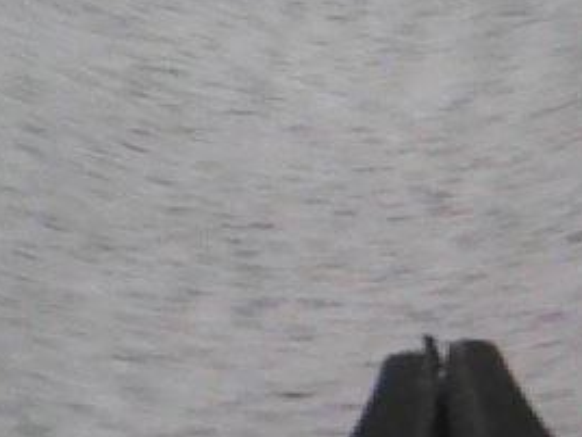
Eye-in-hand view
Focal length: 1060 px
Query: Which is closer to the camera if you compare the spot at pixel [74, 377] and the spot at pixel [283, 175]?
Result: The spot at pixel [74, 377]
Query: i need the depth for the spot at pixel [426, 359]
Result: About 0.111 m
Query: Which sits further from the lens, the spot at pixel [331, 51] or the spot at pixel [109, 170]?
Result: The spot at pixel [331, 51]
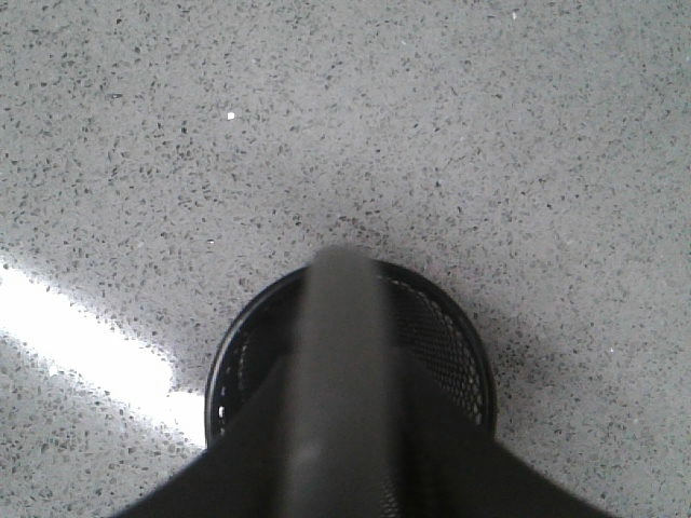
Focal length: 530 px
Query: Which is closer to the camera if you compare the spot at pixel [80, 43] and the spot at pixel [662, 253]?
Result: The spot at pixel [80, 43]
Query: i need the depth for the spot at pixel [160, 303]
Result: About 0.244 m
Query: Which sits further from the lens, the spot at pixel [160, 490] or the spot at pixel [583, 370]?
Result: The spot at pixel [583, 370]
